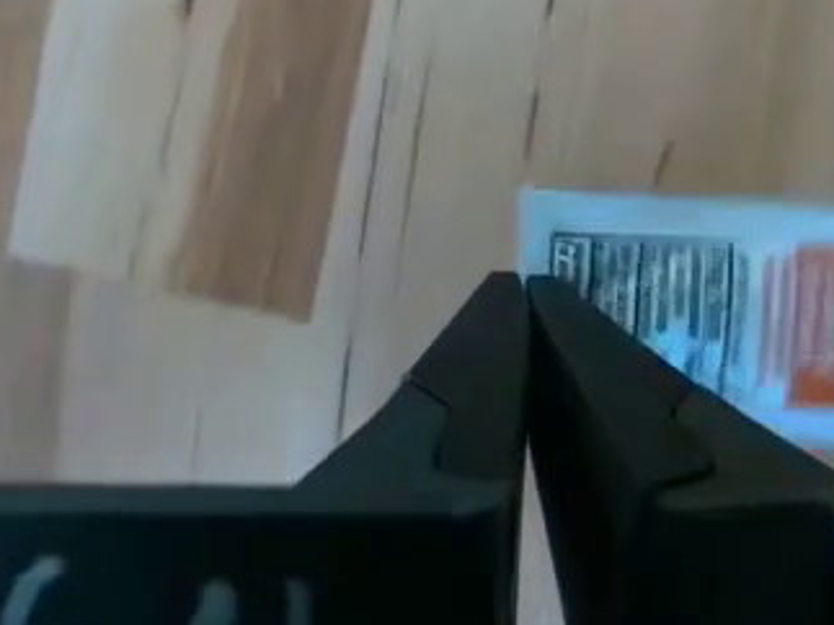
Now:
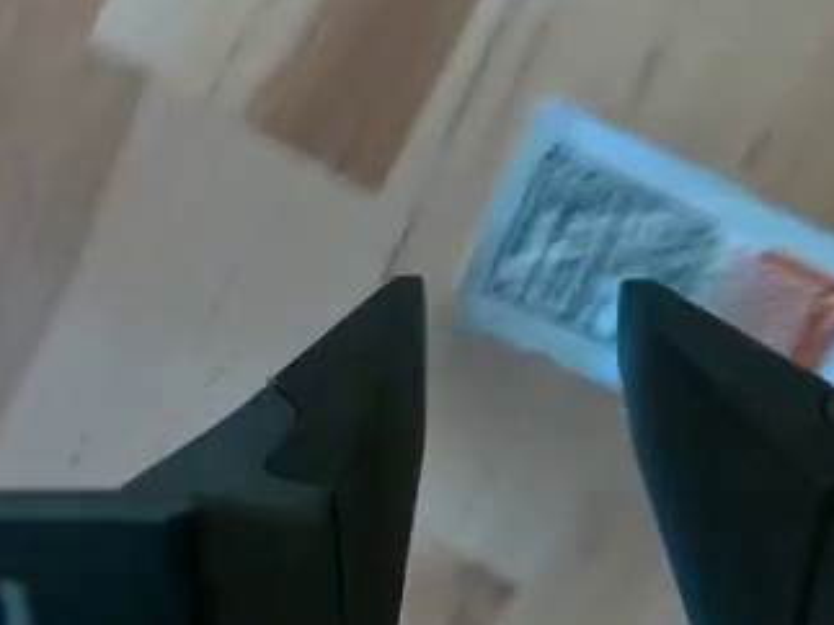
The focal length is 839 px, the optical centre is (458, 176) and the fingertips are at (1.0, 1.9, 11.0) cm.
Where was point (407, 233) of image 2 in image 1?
[351, 346]
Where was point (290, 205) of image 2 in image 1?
[234, 352]
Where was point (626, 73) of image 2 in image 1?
[515, 133]
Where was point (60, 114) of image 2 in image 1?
[3, 331]
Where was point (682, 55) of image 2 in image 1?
[562, 97]
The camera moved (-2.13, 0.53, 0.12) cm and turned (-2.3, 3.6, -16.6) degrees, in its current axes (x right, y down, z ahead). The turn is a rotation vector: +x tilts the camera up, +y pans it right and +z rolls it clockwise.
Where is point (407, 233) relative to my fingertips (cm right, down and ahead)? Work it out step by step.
In image 1: (351, 346)
Lens distortion: small
Without the rotation = (351, 346) rotated by (2.3, -3.6, 16.6) degrees = (259, 268)
Shift in x = 259 - 407 = -148 px
Pixels from centre = 259 - 458 = -199 px
Depth = (focal length * move right - pixels from centre * move ahead) / shift = (839 * (-2.13) - (-199) * 0.12) / (-148) = (-1787.07 - (-23.88)) / (-148) = -1763.19 / (-148) = 11.9 cm
Right of the camera = (x - centre x) * depth / focal length = (407 - 458) * 11.9 / 839 = -0.7 cm
Down from the camera = (y - centre y) * depth / focal length = (233 - 176) * 11.9 / 839 = 0.8 cm
Offset = (right, down, depth) - fingertips = (-0.7, 0.8, 11.9) - (1.0, 1.9, 11.0) = (-1.7, -1.1, 0.9) cm
Is that point where the fingertips would close? maybe
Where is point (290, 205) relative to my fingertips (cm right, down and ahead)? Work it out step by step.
In image 1: (234, 352)
Lens distortion: small
Without the rotation = (234, 352) rotated by (2.3, -3.6, 16.6) degrees = (142, 241)
Shift in x = 142 - 290 = -148 px
Pixels from centre = 142 - 458 = -316 px
Depth = (focal length * move right - pixels from centre * move ahead) / shift = (839 * (-2.13) - (-316) * 0.12) / (-148) = (-1787.07 - (-37.92)) / (-148) = -1749.15 / (-148) = 11.8 cm
Right of the camera = (x - centre x) * depth / focal length = (290 - 458) * 11.8 / 839 = -2.4 cm
Down from the camera = (y - centre y) * depth / focal length = (205 - 176) * 11.8 / 839 = 0.4 cm
Offset = (right, down, depth) - fingertips = (-2.4, 0.4, 11.8) - (1.0, 1.9, 11.0) = (-3.4, -1.5, 0.8) cm
Is that point where the fingertips would close? maybe
